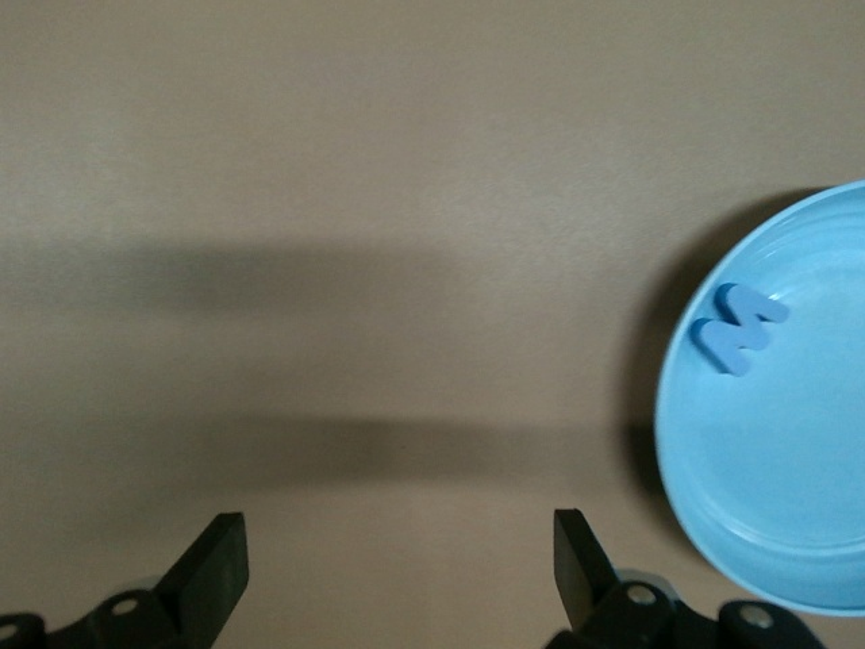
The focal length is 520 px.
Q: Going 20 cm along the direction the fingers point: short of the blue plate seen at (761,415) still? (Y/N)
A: N
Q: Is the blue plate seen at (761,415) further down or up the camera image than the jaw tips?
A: up
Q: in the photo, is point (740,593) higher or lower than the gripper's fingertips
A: lower
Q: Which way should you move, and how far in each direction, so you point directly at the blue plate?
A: right 16.7 cm; up 0.8 cm
